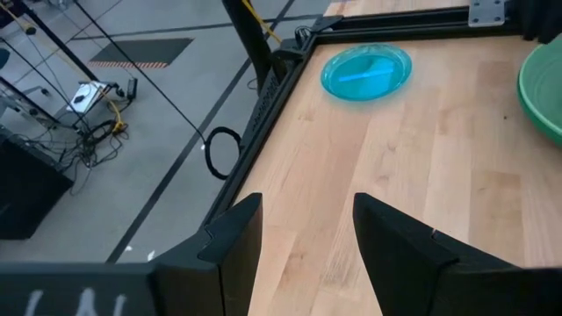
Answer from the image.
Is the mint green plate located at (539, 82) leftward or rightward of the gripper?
Right
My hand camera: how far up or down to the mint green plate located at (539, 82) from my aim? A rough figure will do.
Up by 3 centimeters
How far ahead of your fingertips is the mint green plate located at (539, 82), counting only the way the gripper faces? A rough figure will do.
27 centimeters
